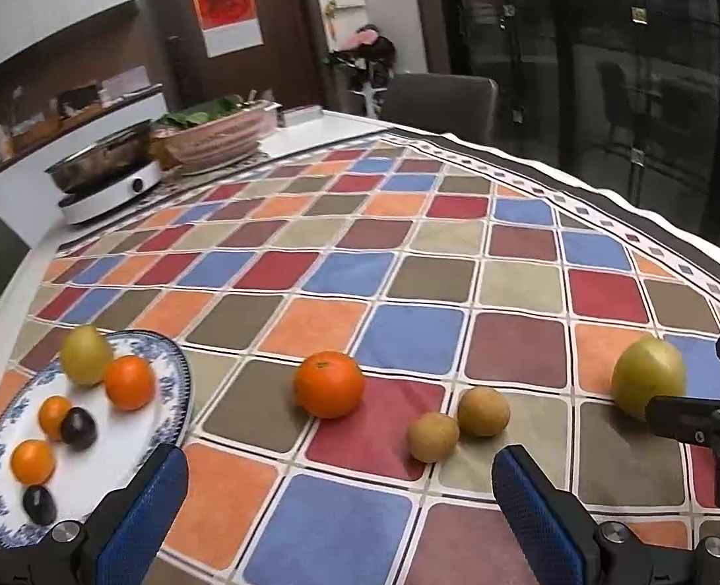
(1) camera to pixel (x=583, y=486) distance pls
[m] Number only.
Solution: 0.166
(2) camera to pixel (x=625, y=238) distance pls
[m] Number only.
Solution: 0.358
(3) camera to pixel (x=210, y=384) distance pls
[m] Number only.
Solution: 0.266
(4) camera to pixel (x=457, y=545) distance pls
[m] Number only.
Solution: 0.156
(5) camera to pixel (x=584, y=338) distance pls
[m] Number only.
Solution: 0.253
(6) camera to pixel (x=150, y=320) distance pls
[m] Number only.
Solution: 0.349
